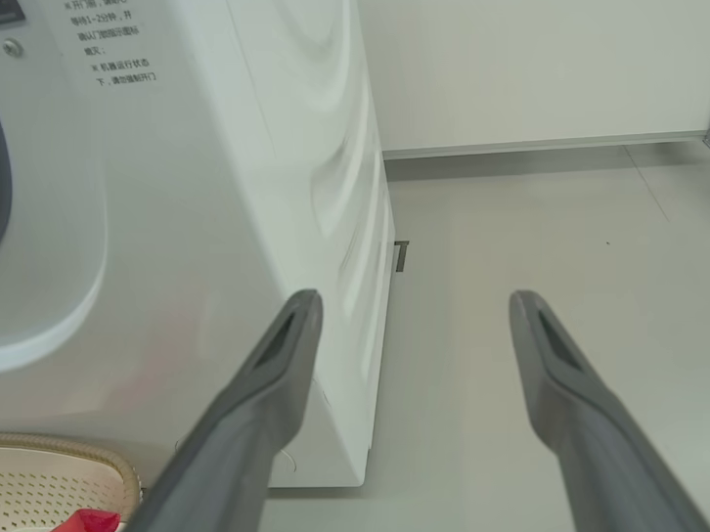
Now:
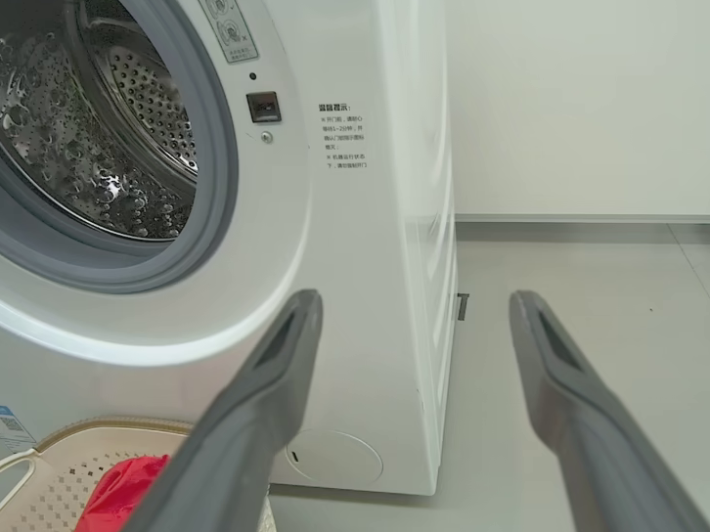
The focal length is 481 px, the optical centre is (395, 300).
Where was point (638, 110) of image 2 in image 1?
[584, 12]
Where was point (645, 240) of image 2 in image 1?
[600, 166]
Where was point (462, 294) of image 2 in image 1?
[400, 242]
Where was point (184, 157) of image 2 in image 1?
hidden
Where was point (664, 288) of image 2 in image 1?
[621, 219]
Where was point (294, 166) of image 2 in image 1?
[67, 90]
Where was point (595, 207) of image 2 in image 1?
[543, 133]
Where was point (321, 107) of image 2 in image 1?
out of view
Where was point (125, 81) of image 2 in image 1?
out of view
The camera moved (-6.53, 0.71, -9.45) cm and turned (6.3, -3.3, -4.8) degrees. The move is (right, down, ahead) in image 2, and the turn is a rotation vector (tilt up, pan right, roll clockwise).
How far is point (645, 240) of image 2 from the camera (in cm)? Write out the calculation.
Same point in image 1: (600, 166)
Lens distortion: small
Without the rotation = (600, 166) rotated by (-6.3, 3.3, 4.8) degrees = (637, 237)
Disparity in x = 637 - 645 = -8 px, too small to triangulate
Depth ≈ 97.8 cm
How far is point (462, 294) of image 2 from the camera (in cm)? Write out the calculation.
Same point in image 1: (400, 242)
Lens distortion: small
Without the rotation = (400, 242) rotated by (-6.3, 3.3, 4.8) degrees = (430, 297)
Disparity in x = 430 - 462 = -32 px
Pixels from centre = 430 - 395 = 35 px
Depth = (focal length · move right - pixels from centre · move ahead) / disparity = (481 · (-6.53) - 35 · (-9.45)) / (-32) = (-3140.93 - (-330.75)) / (-32) = -2810.18 / (-32) = 87.8 cm
